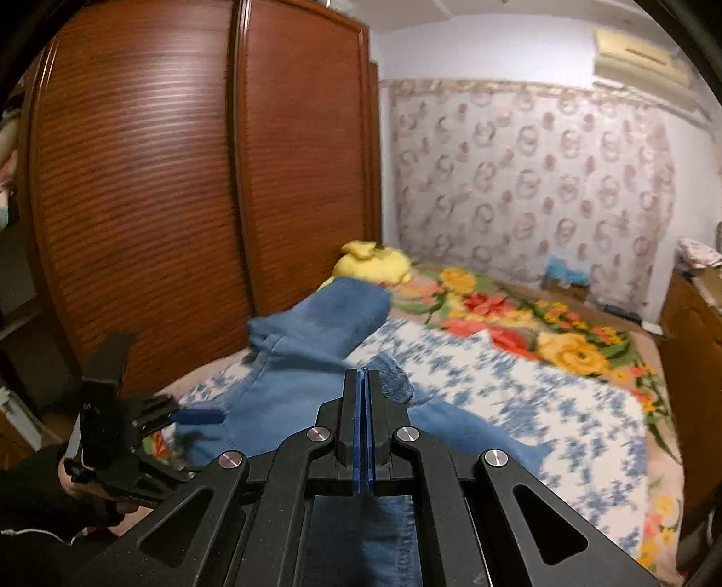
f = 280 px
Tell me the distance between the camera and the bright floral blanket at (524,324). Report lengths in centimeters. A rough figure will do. Depth: 118 cm.
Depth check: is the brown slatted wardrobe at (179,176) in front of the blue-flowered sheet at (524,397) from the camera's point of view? no
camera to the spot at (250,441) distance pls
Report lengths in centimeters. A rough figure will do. Approximately 33 cm.
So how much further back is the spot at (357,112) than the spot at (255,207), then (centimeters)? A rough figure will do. About 26 cm.
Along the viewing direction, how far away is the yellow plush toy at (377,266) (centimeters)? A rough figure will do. I'd estimate 133 cm.
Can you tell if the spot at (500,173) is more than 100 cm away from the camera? yes
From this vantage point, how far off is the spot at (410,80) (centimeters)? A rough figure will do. It's about 183 cm away.
